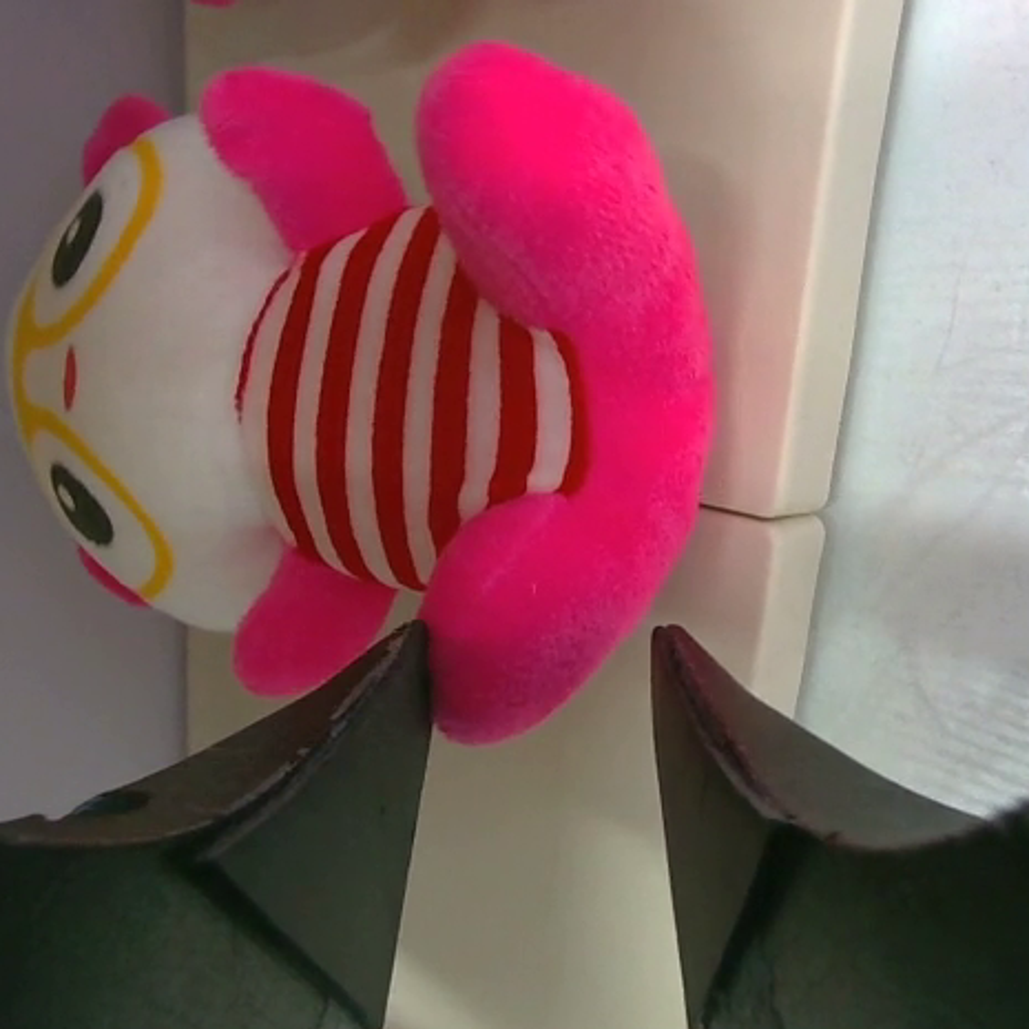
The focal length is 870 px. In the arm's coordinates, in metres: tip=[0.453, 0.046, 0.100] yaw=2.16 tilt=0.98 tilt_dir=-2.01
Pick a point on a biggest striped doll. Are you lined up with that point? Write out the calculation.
Biggest striped doll: pixel (310, 397)
Going straight down, the gripper lands at: (545, 640)
Error right in the picture ≈ -0.042 m
Error up in the picture ≈ 0.042 m
Picture right, in the arm's axes = (cos(yaw), sin(yaw)) = (cos(2.16), sin(2.16)) = (-0.556, 0.831)
Picture up, in the arm's axes = (-sin(yaw), cos(yaw)) = (-0.831, -0.556)
Move = error right * picture right + error up * picture up = -0.042 * (-0.556, 0.831) + 0.042 * (-0.831, -0.556) = (-0.012, -0.058) m
New position = tip + move = (0.453, 0.046) + (-0.012, -0.058) = (0.441, -0.012) m
Distance to move = sqrt((-0.012)^2 + (-0.058)^2) = 0.059 m
Lined up (within 0.02 m)? 0.059 >= 0.02, so no
